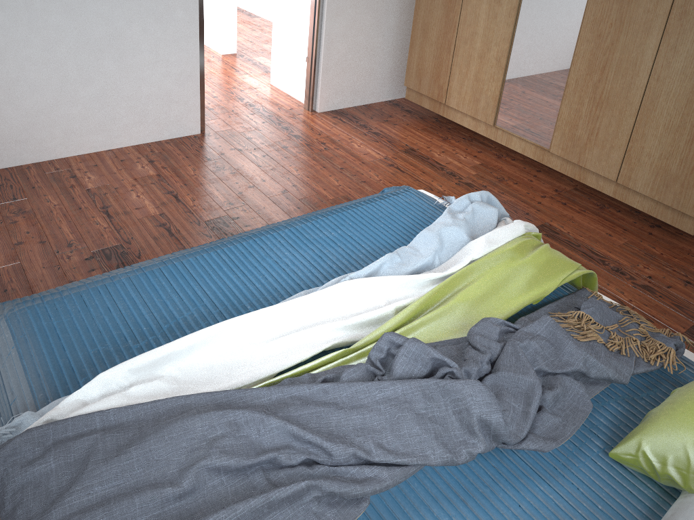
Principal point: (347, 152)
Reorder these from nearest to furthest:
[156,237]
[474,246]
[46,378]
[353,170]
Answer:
[46,378]
[474,246]
[156,237]
[353,170]

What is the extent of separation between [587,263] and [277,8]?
2968mm

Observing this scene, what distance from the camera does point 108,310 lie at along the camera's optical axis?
1.86m

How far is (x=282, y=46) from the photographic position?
4687mm

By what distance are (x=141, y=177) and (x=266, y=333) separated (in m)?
1.81

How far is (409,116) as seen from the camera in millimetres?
4552

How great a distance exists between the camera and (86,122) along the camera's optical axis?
3417 millimetres

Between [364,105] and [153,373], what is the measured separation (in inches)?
131

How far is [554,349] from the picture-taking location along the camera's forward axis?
1.72 metres

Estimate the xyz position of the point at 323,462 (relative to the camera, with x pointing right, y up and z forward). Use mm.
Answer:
(-52, -683, 1303)

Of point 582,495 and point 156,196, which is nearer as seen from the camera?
point 582,495

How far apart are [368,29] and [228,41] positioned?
174cm

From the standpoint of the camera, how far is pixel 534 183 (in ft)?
12.0

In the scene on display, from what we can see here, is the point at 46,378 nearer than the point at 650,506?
No

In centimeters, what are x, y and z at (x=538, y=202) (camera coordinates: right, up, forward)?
(111, -29, 344)

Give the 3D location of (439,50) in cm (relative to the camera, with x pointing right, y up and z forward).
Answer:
(65, 72, 413)

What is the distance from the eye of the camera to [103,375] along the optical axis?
1476 millimetres

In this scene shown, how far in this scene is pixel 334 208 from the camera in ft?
8.57

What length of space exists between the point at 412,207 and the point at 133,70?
6.22 ft

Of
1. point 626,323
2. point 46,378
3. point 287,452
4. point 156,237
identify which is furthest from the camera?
point 156,237

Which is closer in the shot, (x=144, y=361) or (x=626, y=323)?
(x=144, y=361)

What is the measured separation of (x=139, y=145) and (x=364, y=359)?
2.46 meters

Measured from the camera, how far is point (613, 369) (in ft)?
5.52
